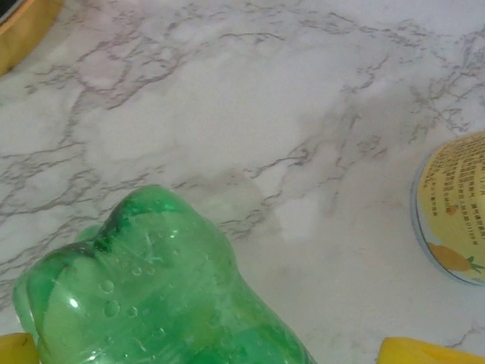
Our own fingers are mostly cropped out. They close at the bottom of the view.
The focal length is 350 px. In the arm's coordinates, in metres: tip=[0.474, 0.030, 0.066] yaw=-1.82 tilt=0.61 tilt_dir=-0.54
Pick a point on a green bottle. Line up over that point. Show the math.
Green bottle: pixel (161, 332)
Where the gripper would land: (206, 352)
Offset right in the image ≈ -0.013 m
Offset up in the image ≈ 0.005 m
Image right, in the arm's axes = (cos(yaw), sin(yaw)) = (cos(-1.82), sin(-1.82)) = (-0.247, -0.969)
Image up, in the arm's axes = (-sin(yaw), cos(yaw)) = (0.969, -0.247)
Move = offset right · image right + offset up · image up = -0.013 · (-0.247, -0.969) + 0.005 · (0.969, -0.247) = (0.008, 0.011) m
New position = tip + move = (0.474, 0.030) + (0.008, 0.011) = (0.482, 0.041) m
Distance to move = √(0.008² + 0.011²) = 0.014 m
Lined up before the move (within 0.02 m)? 0.014 < 0.02, so yes
